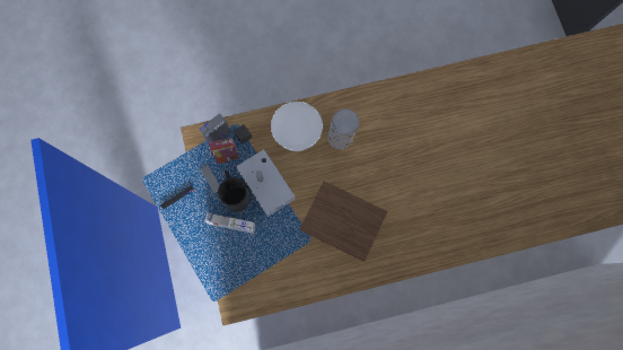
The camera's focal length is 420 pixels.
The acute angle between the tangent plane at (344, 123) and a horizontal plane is 0°.
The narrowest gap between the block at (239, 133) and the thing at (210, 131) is 0.013 metres.
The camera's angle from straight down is 15°.
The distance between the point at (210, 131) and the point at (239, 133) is 0.085 metres.
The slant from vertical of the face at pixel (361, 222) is 90°.
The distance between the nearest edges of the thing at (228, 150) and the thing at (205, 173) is 0.023 metres.
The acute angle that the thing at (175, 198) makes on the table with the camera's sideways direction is 34°.
